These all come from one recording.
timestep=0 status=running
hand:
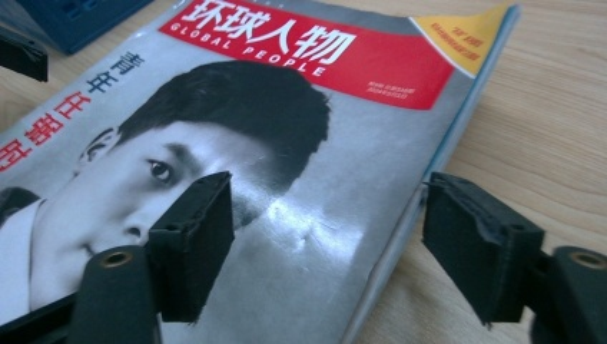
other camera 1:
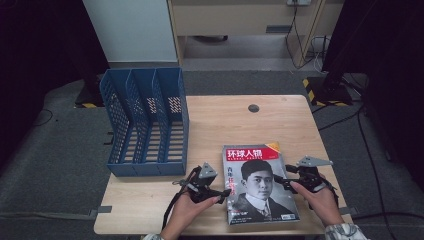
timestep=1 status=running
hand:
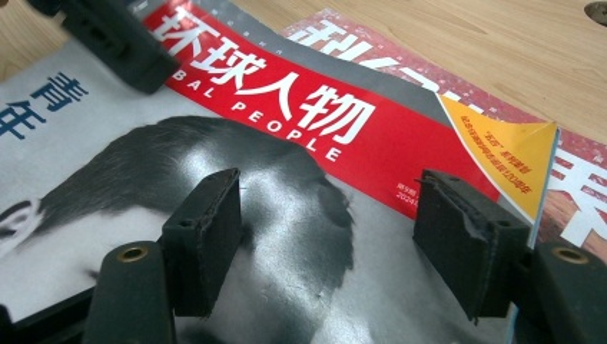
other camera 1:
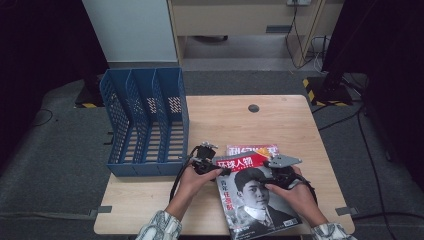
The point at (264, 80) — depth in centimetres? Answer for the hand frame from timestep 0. about 16.5 cm
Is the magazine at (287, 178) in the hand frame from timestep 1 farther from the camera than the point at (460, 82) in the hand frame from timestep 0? no
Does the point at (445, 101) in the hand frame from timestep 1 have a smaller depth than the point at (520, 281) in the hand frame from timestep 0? no
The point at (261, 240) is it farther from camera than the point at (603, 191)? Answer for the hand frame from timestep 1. no
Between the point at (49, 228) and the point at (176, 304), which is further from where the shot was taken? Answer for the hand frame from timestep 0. the point at (49, 228)
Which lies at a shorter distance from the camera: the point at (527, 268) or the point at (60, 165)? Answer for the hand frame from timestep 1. the point at (527, 268)
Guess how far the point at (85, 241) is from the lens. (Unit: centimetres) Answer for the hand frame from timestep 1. about 9.1 cm
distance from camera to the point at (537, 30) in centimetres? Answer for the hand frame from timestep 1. about 24.2 cm
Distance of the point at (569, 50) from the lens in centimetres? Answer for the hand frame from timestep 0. about 18.1 cm
